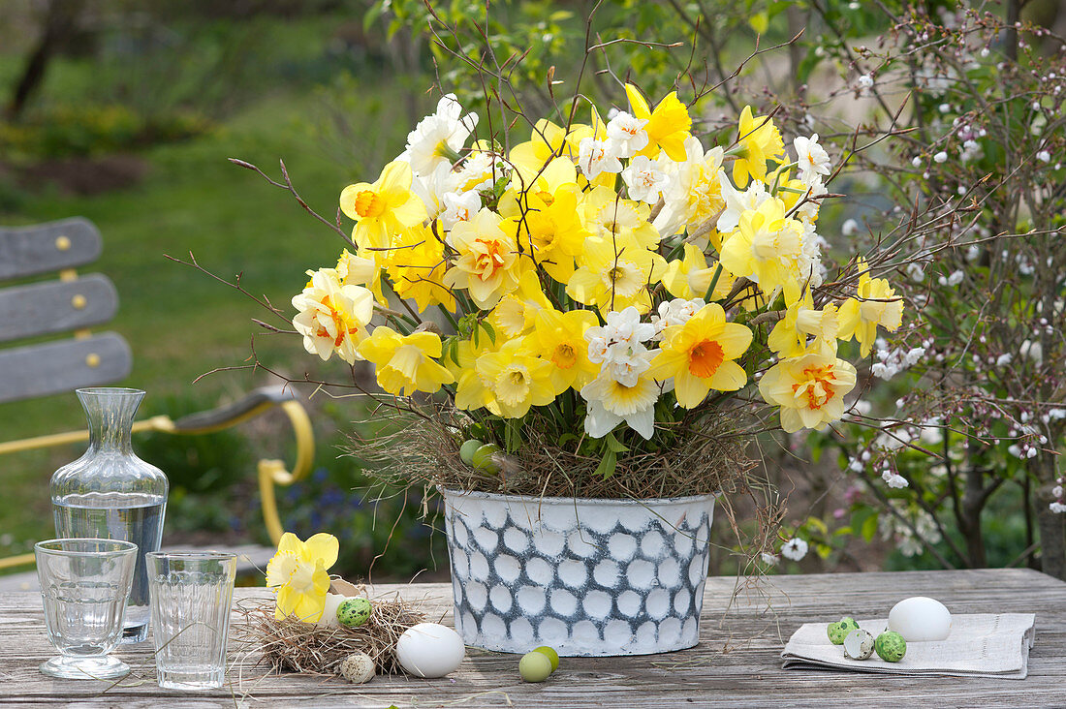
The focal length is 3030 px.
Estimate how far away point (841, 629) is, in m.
2.73
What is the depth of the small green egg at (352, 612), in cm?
268.4
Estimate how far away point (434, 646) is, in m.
2.65
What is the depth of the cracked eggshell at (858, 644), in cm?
270.0
